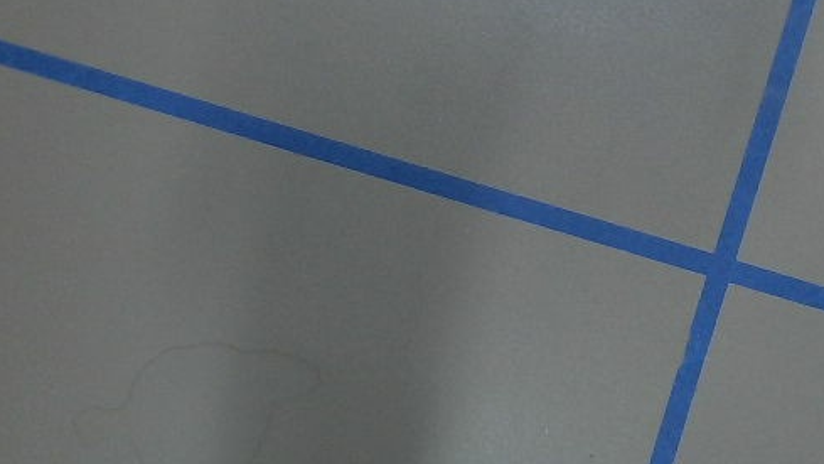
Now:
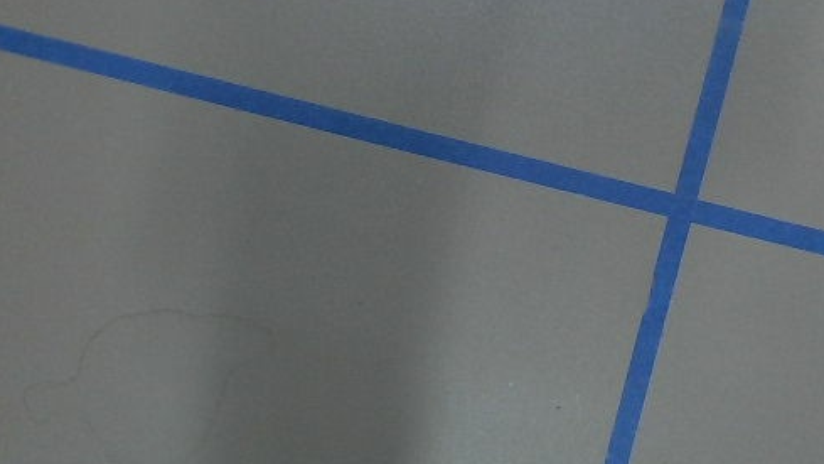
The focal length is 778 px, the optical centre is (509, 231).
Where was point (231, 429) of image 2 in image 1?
[273, 462]
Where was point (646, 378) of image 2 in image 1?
[678, 432]
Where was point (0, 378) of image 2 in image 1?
[51, 403]
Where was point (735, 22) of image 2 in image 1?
[779, 92]
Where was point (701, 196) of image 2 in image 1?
[740, 258]
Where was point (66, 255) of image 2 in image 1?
[122, 286]
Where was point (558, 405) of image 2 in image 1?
[592, 454]
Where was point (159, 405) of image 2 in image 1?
[204, 436]
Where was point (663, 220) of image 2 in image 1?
[701, 278]
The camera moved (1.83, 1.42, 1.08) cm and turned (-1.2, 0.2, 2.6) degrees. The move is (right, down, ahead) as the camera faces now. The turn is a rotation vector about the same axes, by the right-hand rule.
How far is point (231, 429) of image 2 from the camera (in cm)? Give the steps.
Match in image 1: (273, 462)
Lens distortion: small
Corrected for the turn = (273, 462) rotated by (1.2, -0.2, -2.6) degrees = (282, 455)
Disparity in x = 282 - 231 = 51 px
Pixels from centre = 282 - 509 = -227 px
Depth = (focal length * move right - pixels from centre * move ahead) / disparity = (778 * 1.83 - (-227) * 1.08) / 51 = (1423.74 - (-245.16)) / 51 = 1668.9 / 51 = 32.7 cm
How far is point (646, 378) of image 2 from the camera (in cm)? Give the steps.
Match in image 1: (678, 432)
Lens distortion: small
Corrected for the turn = (678, 432) rotated by (1.2, -0.2, -2.6) degrees = (683, 407)
Disparity in x = 683 - 646 = 37 px
Pixels from centre = 683 - 509 = 174 px
Depth = (focal length * move right - pixels from centre * move ahead) / disparity = (778 * 1.83 - 174 * 1.08) / 37 = (1423.74 - 187.92) / 37 = 1235.82 / 37 = 33.4 cm
